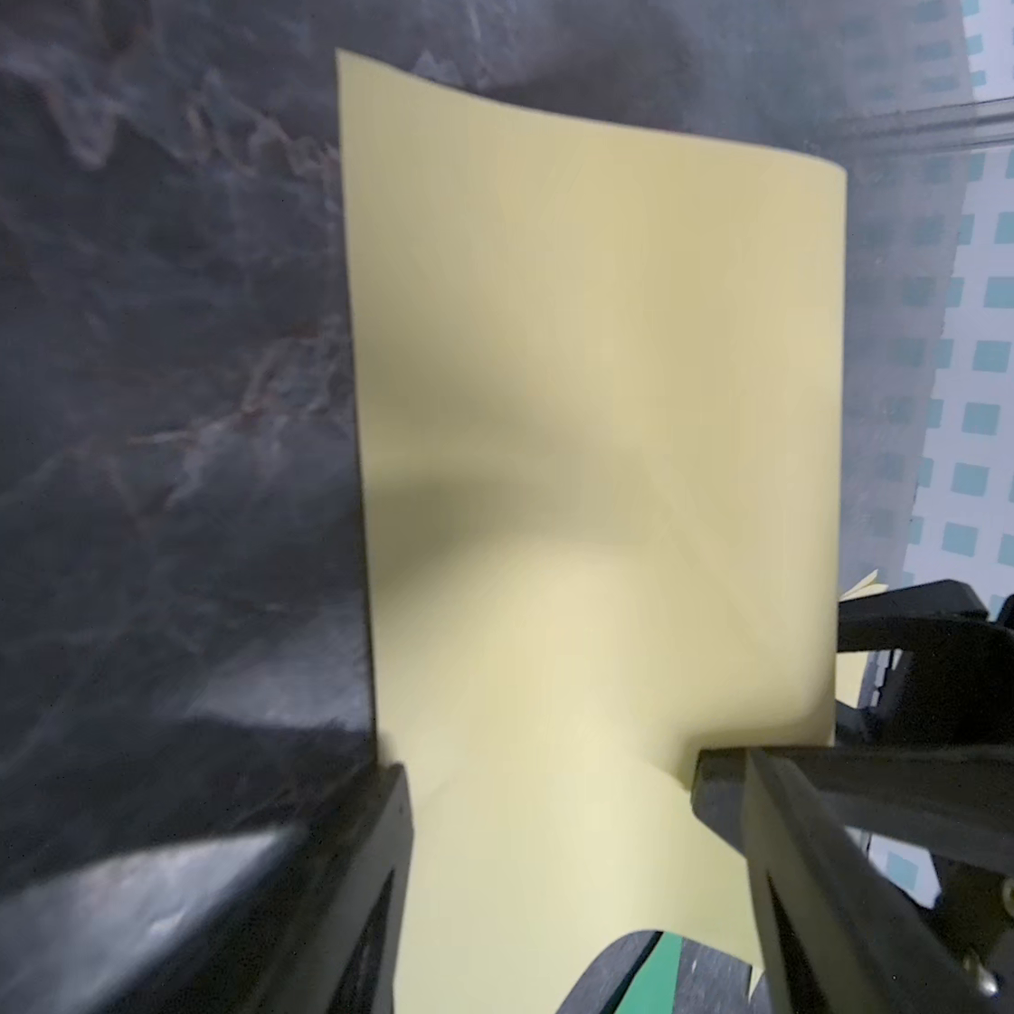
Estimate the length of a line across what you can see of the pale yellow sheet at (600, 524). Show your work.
True span ~ 17.8 cm
Endpoints: (591, 123), (611, 940)
Span in pixels = sqrt((611 - 591)**2 + (940 - 123)**2) = 817 px
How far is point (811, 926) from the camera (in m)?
0.069
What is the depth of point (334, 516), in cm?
8.1
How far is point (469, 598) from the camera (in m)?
0.103
